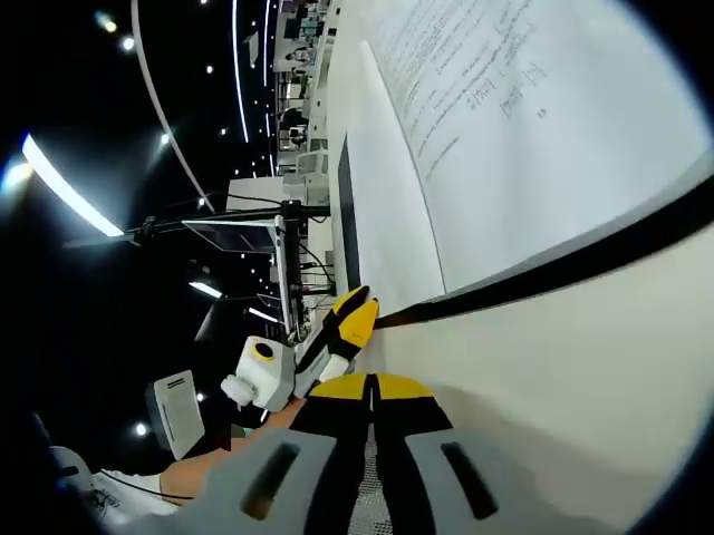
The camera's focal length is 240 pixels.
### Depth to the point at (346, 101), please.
Around 37 cm.

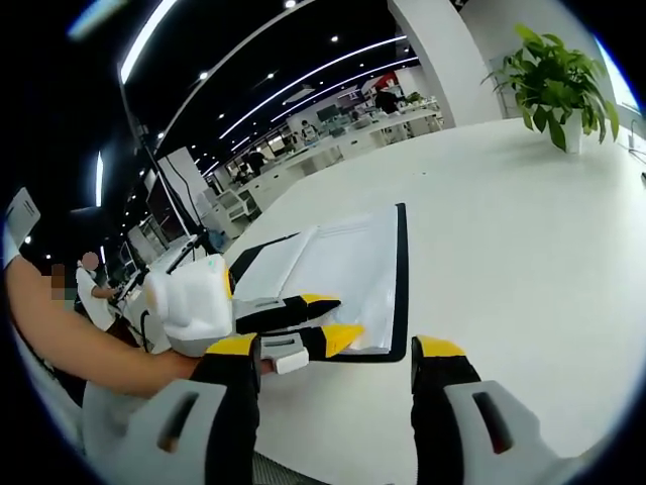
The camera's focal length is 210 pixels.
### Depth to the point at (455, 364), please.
Around 7 cm.

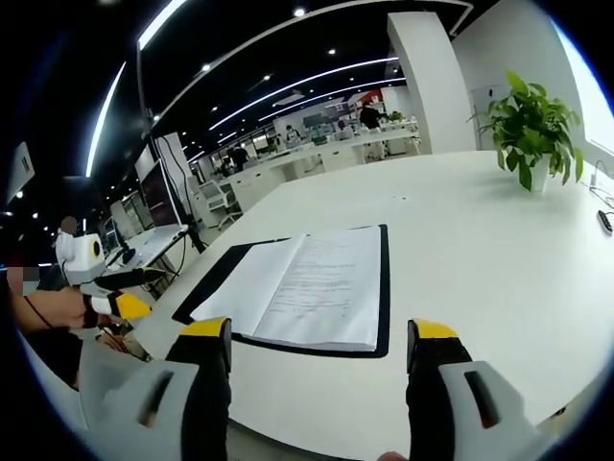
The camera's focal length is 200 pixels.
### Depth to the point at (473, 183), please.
Around 49 cm.

